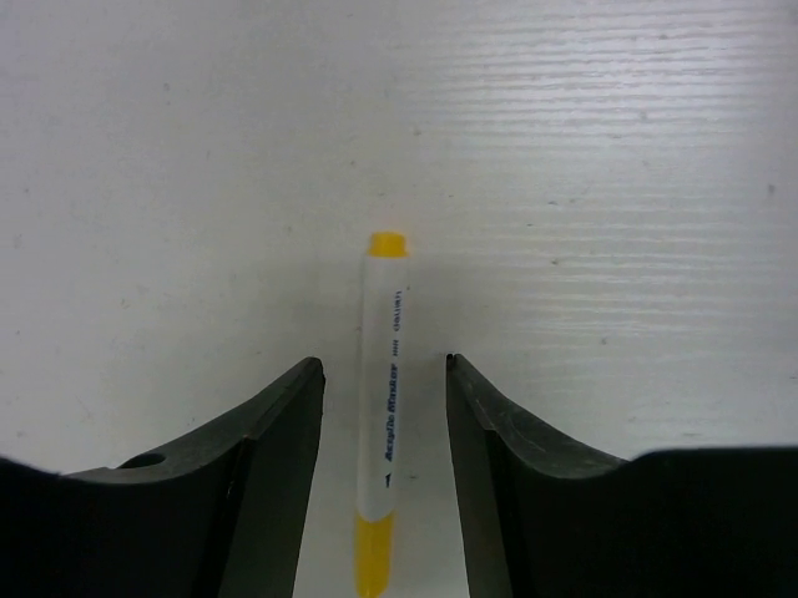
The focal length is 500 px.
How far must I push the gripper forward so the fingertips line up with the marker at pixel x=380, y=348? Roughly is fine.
1 centimeter
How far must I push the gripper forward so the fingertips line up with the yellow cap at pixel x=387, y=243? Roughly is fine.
3 centimeters
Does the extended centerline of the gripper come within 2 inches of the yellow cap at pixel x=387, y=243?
yes
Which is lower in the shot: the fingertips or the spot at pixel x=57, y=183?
the fingertips
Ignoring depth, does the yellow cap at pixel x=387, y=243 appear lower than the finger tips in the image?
no
